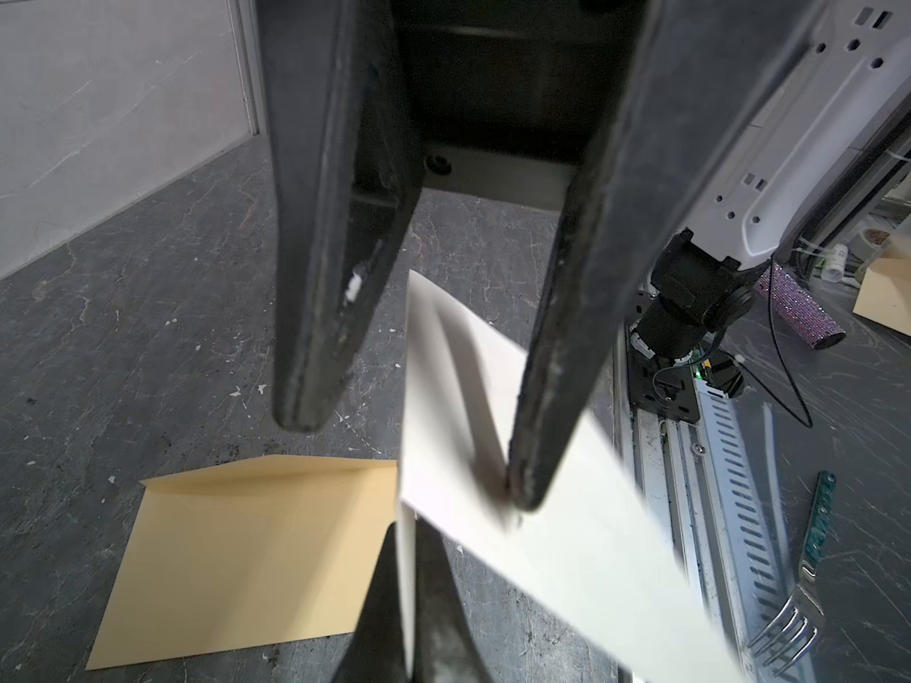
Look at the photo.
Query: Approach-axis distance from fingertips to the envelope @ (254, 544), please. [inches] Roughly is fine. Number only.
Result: 5
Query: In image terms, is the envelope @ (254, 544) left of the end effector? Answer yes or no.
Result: yes
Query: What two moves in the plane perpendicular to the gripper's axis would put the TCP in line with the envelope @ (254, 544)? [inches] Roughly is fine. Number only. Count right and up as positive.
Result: (-5, -7)
